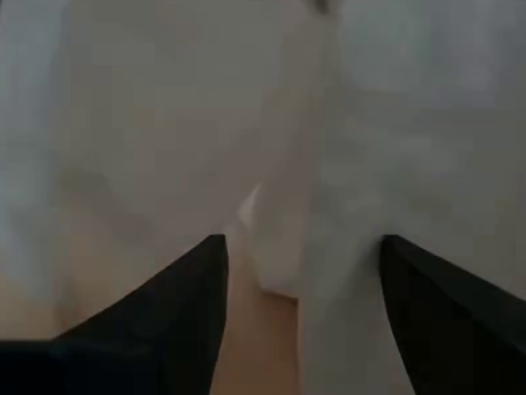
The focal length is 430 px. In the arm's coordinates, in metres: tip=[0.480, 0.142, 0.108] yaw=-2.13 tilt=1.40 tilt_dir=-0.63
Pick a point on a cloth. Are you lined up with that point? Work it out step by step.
Cloth: at (424, 78)
Going straight down, the gripper lands at: (303, 251)
Gap right in the picture ~ 0.009 m
Gap up in the picture ~ 0.009 m
Picture right, in the arm's axes = (cos(yaw), sin(yaw)) = (cos(-2.13), sin(-2.13)) = (-0.531, -0.848)
Picture up, in the arm's axes = (-sin(yaw), cos(yaw)) = (0.848, -0.531)
Move = gap right * picture right + gap up * picture up = 0.009 * (-0.531, -0.848) + 0.009 * (0.848, -0.531) = (0.003, -0.012) m
New position = tip + move = (0.480, 0.142) + (0.003, -0.012) = (0.483, 0.130) m
Length of the move = sqrt(0.003**2 + (-0.012)**2) = 0.012 m
Lined up (within 0.02 m)? 0.012 < 0.02, so yes
